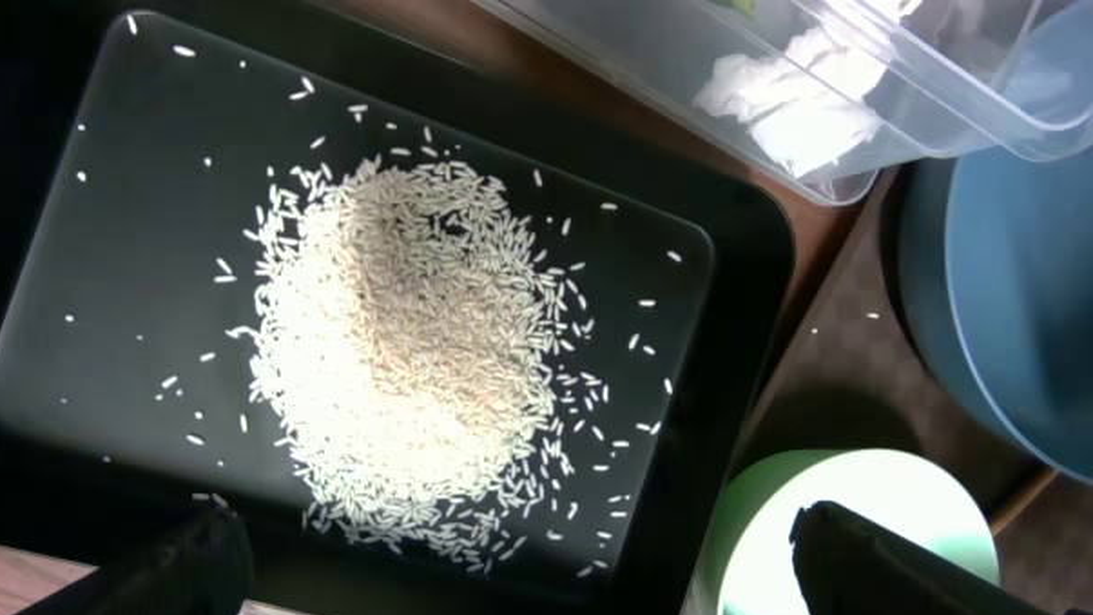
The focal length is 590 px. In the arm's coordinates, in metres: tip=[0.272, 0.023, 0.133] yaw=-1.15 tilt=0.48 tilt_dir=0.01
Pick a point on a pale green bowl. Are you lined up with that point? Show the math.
Pale green bowl: at (881, 481)
Going straight down, the gripper lands at: (443, 407)
Error right in the picture ≈ 0.175 m
Error up in the picture ≈ -0.030 m
Picture right, in the arm's axes = (cos(yaw), sin(yaw)) = (cos(-1.15), sin(-1.15)) = (0.408, -0.913)
Picture up, in the arm's axes = (-sin(yaw), cos(yaw)) = (0.913, 0.408)
Move = error right × picture right + error up × picture up = 0.175 × (0.408, -0.913) + (-0.030) × (0.913, 0.408) = (0.044, -0.172) m
Goal = tip + move = (0.272, 0.023) + (0.044, -0.172) = (0.316, -0.149) m
Distance to move = √(0.044² + (-0.172)²) = 0.178 m
Lined up (within 0.02 m)? 0.178 ≥ 0.02, so no
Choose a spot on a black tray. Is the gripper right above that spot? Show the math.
Black tray: at (31, 496)
Going straight down, the gripper lands at: (443, 407)
Error right in the picture ≈ -0.140 m
Error up in the picture ≈ -0.027 m
Picture right, in the arm's axes = (cos(yaw), sin(yaw)) = (cos(-1.15), sin(-1.15)) = (0.408, -0.913)
Picture up, in the arm's axes = (-sin(yaw), cos(yaw)) = (0.913, 0.408)
Move = error right × picture right + error up × picture up = -0.140 × (0.408, -0.913) + (-0.027) × (0.913, 0.408) = (-0.082, 0.117) m
Goal = tip + move = (0.272, 0.023) + (-0.082, 0.117) = (0.190, 0.140) m
Distance to move = √((-0.082)² + 0.117²) = 0.143 m
Lined up (within 0.02 m)? 0.143 ≥ 0.02, so no
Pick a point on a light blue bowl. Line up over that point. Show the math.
Light blue bowl: at (997, 209)
Going straight down, the gripper lands at: (443, 407)
Error right in the picture ≈ 0.259 m
Error up in the picture ≈ 0.089 m
Picture right, in the arm's axes = (cos(yaw), sin(yaw)) = (cos(-1.15), sin(-1.15)) = (0.408, -0.913)
Picture up, in the arm's axes = (-sin(yaw), cos(yaw)) = (0.913, 0.408)
Move = error right × picture right + error up × picture up = 0.259 × (0.408, -0.913) + 0.089 × (0.913, 0.408) = (0.187, -0.200) m
Goal = tip + move = (0.272, 0.023) + (0.187, -0.200) = (0.459, -0.177) m
Distance to move = √(0.187² + (-0.200)²) = 0.274 m
Already lined up (within 0.02 m)? 0.274 ≥ 0.02, so no
